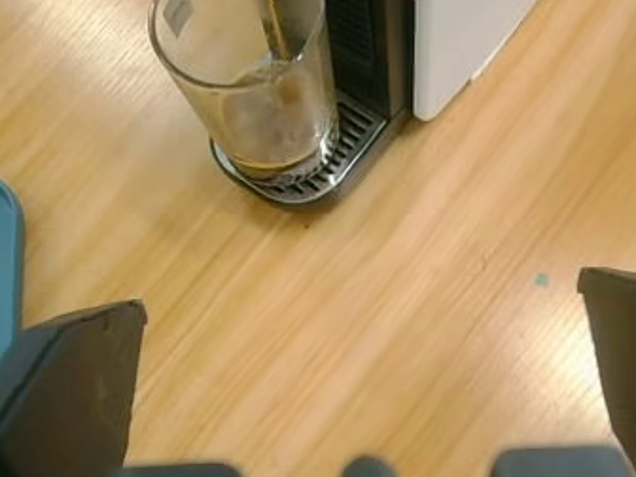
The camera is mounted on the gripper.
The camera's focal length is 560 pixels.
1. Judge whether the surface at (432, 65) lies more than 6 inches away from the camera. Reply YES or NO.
YES
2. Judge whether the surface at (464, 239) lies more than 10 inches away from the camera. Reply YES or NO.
YES
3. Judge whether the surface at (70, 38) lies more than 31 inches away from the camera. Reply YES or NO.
NO
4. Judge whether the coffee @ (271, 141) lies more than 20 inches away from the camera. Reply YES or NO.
NO
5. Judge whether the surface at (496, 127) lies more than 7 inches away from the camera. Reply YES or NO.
YES
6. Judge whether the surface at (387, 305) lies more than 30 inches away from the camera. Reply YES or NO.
NO
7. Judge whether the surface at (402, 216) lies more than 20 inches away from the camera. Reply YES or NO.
NO
